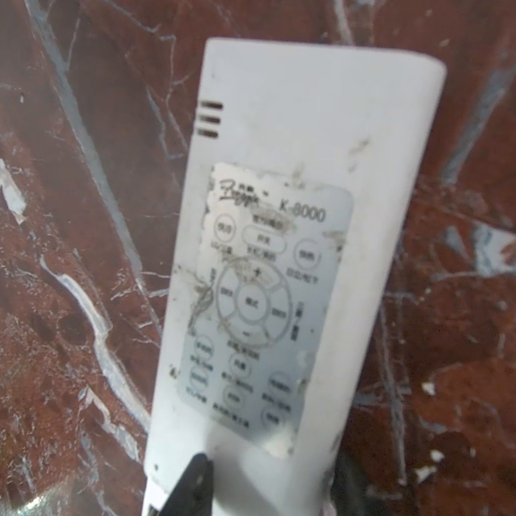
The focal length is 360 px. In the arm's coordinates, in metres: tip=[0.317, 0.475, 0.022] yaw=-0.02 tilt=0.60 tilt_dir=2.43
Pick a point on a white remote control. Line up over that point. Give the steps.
White remote control: pixel (313, 119)
Going straight down, the gripper lands at: (266, 470)
Gap right in the picture ≈ 0.015 m
Gap up in the picture ≈ 0.079 m
Picture right, in the arm's axes = (cos(yaw), sin(yaw)) = (cos(-0.02), sin(-0.02)) = (1.000, -0.020)
Picture up, in the arm's axes = (-sin(yaw), cos(yaw)) = (0.020, 1.000)
Move = gap right * picture right + gap up * picture up = 0.015 * (1.000, -0.020) + 0.079 * (0.020, 1.000) = (0.017, 0.079) m
New position = tip + move = (0.317, 0.475) + (0.017, 0.079) = (0.334, 0.554) m
Distance to move = sqrt(0.017^2 + 0.079^2) = 0.081 m
Lined up already (within 0.02 m)? 0.081 >= 0.02, so no
